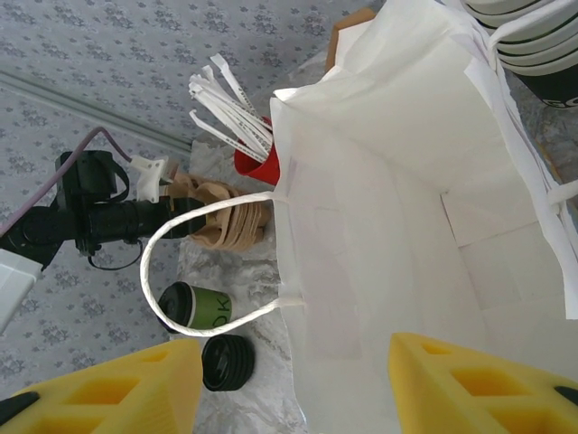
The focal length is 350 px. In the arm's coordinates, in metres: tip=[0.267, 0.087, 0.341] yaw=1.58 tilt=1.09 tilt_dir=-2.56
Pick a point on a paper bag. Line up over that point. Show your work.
Paper bag: pixel (379, 227)
Spot straight below the gripper: (568, 355)
Offset right in the picture ≈ -0.067 m
Offset up in the picture ≈ 0.095 m
Picture right, in the arm's axes = (cos(yaw), sin(yaw)) = (cos(1.58), sin(1.58)) = (-0.009, 1.000)
Picture up, in the arm's axes = (-sin(yaw), cos(yaw)) = (-1.000, -0.009)
Move = offset right · picture right + offset up · picture up = -0.067 · (-0.009, 1.000) + 0.095 · (-1.000, -0.009) = (-0.094, -0.068) m
Goal = tip + move = (0.267, 0.087) + (-0.094, -0.068) = (0.173, 0.019) m
Length of the move = √((-0.094)² + (-0.068)²) = 0.116 m
Lined up before moving (within 0.02 m)? 0.116 ≥ 0.02, so no
